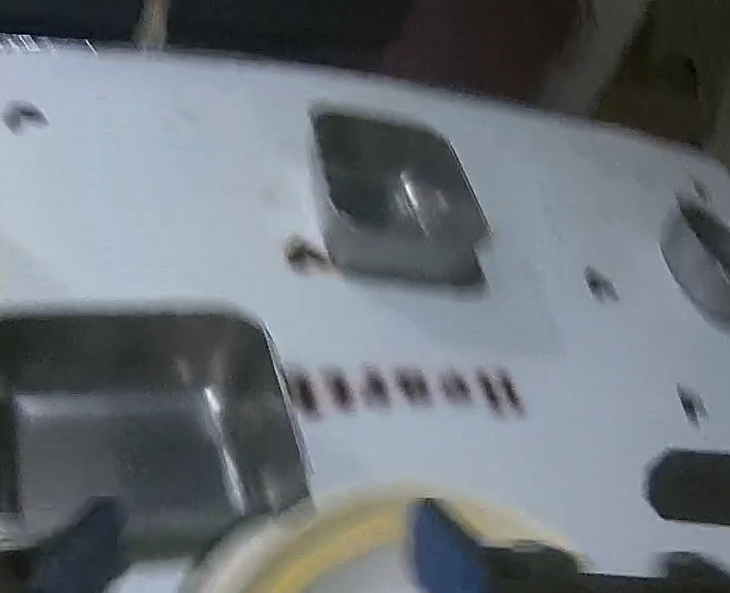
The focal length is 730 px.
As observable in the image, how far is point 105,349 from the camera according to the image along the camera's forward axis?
11.78 inches

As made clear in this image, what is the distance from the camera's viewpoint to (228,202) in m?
0.442

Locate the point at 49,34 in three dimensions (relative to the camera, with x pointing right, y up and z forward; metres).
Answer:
(-0.400, 0.350, 0.842)

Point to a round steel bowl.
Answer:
[716,258]

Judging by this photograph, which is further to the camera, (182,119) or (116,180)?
(182,119)

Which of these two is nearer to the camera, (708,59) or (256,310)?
(256,310)

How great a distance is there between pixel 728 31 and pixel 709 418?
265.4 centimetres

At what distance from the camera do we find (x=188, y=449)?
12.08 inches

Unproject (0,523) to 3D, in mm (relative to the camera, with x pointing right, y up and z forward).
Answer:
(-132, -83, 233)

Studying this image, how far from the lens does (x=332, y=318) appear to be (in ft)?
1.309

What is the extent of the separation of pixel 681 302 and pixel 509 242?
159 millimetres

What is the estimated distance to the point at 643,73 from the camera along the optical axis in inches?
103.39

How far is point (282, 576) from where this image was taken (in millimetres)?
216

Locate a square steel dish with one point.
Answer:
(129,418)

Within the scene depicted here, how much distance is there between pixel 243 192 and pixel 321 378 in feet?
0.486

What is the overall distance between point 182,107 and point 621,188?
0.398 m

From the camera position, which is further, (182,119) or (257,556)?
(182,119)

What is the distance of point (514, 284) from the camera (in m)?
0.480

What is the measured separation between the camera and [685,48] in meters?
2.531
